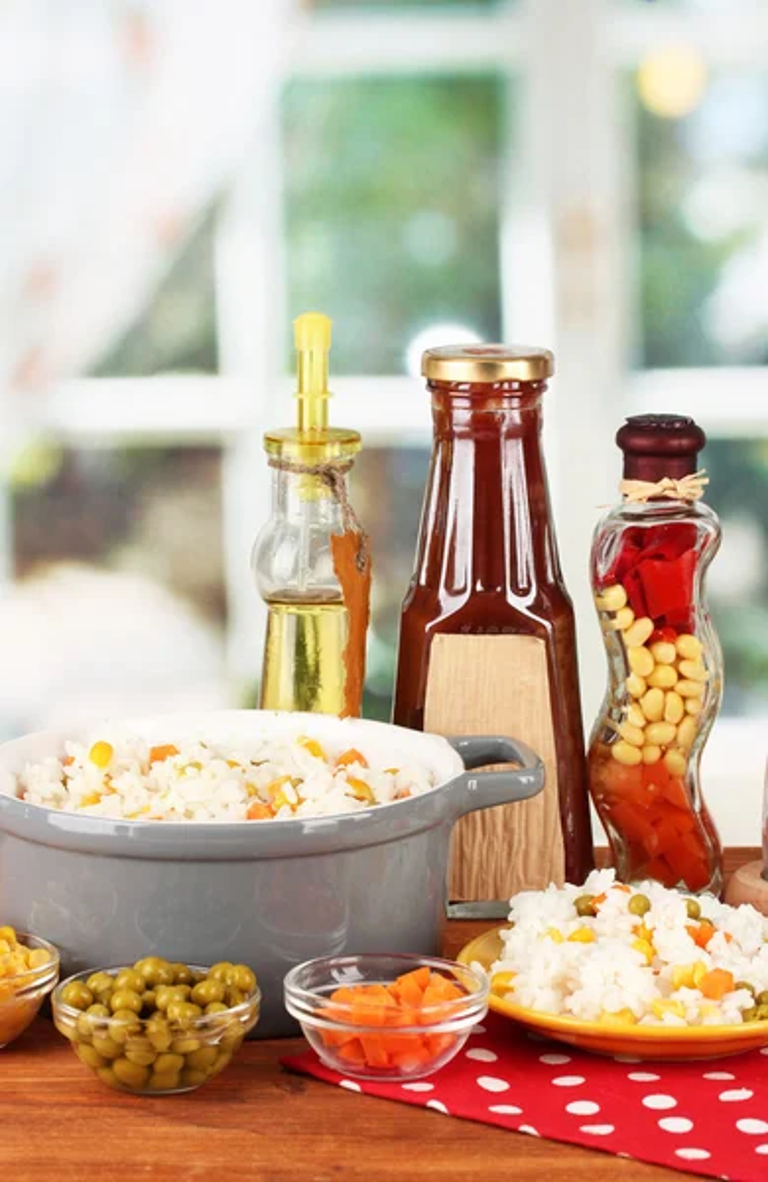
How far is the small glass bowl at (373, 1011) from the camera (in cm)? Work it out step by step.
Edges: (285, 1010), (488, 1010)
Real size ≈ 7.7 cm
Size in the image = 488 − 285 = 203 px
Focal length ≈ 3180 px
Distance from the camera = focal length × real size / size in the image = 3180 × 7.7 / 203 = 120.6 cm
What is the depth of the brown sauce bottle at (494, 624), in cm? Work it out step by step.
Edges: (455, 345), (497, 902)
Real size ≈ 24.9 cm
Size in the image = √((497 − 455)² + (902 − 345)²) = 559 px
Distance from the camera = focal length × real size / size in the image = 3180 × 24.9 / 559 = 141.6 cm
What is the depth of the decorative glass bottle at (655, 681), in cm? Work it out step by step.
Edges: (658, 415), (658, 882)
Real size ≈ 20.5 cm
Size in the image = 882 − 415 = 467 px
Distance from the camera = focal length × real size / size in the image = 3180 × 20.5 / 467 = 139.6 cm
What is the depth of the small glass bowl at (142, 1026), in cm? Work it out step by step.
Edges: (52, 1017), (258, 1017)
Real size ≈ 7.8 cm
Size in the image = 258 − 52 = 206 px
Distance from the camera = focal length × real size / size in the image = 3180 × 7.8 / 206 = 120.4 cm
